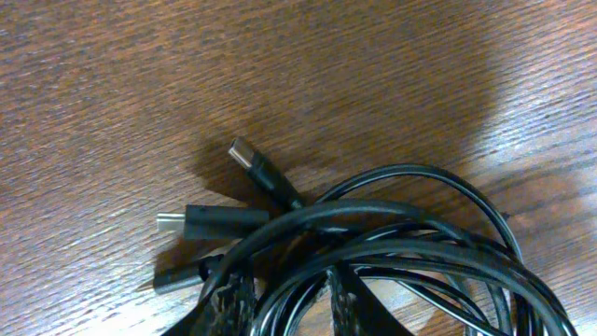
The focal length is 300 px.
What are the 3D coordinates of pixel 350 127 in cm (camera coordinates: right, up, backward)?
(1.6, 1.3, -9.7)

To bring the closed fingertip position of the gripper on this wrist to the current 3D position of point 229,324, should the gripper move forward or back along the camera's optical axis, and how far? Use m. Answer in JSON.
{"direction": "back", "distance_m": 0.035}

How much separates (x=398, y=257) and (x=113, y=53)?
104mm

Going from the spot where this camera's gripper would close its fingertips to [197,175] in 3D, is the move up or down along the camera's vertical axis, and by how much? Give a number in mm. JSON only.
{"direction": "up", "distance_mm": 31}

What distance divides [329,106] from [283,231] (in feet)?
0.134

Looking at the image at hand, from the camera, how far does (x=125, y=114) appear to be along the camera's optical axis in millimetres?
87

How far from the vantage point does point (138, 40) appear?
8.4cm

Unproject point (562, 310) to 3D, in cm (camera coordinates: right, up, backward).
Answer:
(8.1, -4.4, -9.3)

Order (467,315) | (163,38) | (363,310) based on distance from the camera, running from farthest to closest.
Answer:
(467,315), (163,38), (363,310)

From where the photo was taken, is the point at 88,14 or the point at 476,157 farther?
the point at 476,157

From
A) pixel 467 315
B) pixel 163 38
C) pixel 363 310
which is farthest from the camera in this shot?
pixel 467 315

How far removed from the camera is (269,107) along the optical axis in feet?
0.302

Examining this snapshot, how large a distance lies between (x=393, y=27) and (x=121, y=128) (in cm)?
8.7

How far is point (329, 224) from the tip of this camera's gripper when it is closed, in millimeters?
19

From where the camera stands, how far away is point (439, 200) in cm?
10.6

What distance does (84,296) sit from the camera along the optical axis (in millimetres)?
95

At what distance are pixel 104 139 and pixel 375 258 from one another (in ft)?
0.293

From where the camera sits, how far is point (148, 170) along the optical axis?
3.57 inches

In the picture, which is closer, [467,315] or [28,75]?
[28,75]

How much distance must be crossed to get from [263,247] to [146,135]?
0.158 feet

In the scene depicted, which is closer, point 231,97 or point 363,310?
point 363,310

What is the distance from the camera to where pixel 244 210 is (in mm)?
94

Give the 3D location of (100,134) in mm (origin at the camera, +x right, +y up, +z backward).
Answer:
(-58, 10, -87)

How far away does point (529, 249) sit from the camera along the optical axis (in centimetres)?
11.5

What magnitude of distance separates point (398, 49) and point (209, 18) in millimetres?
57

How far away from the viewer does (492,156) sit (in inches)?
4.15

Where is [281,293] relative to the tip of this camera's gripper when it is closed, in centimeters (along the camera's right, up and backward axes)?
(-0.5, -0.6, 0.0)
